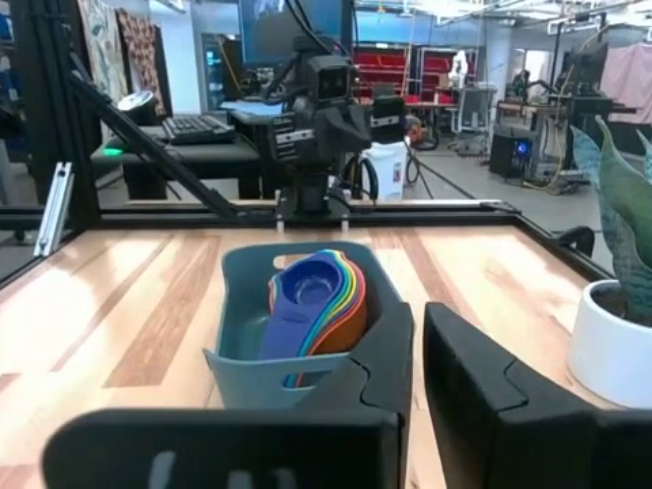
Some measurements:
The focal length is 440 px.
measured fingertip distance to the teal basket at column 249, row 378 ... 177mm
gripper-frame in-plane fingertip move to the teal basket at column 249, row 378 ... 85mm to the left, 104mm down
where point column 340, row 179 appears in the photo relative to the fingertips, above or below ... above
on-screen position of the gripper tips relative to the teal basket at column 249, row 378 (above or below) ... above
